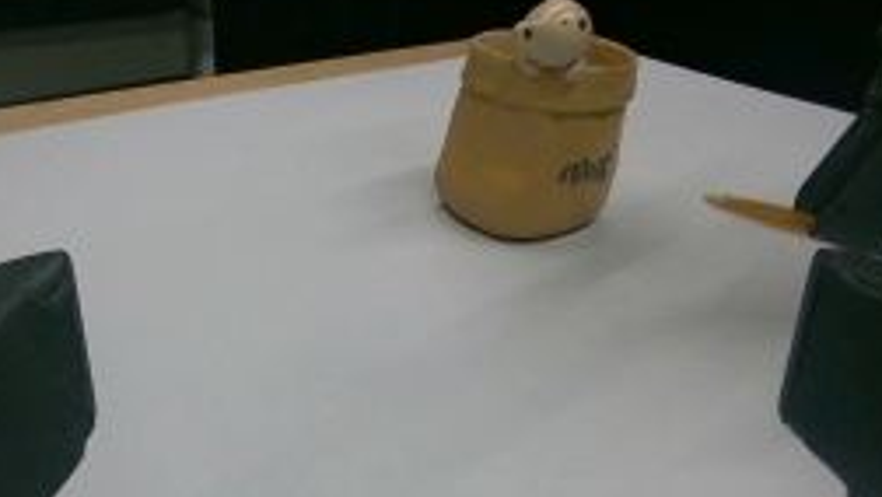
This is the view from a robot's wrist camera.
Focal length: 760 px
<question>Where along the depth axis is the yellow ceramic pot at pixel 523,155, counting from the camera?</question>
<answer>Roughly 0.326 metres</answer>
